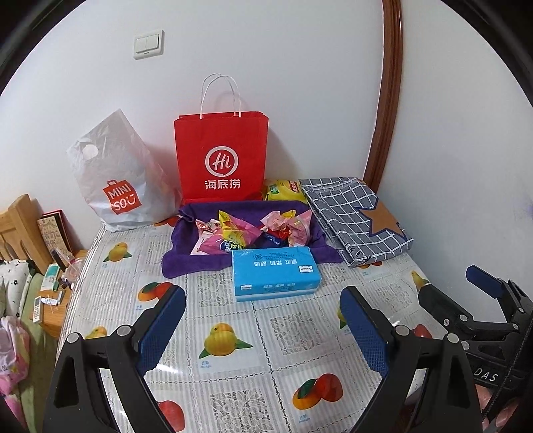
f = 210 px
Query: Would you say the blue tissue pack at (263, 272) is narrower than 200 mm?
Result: yes
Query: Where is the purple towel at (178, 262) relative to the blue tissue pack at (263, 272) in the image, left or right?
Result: left
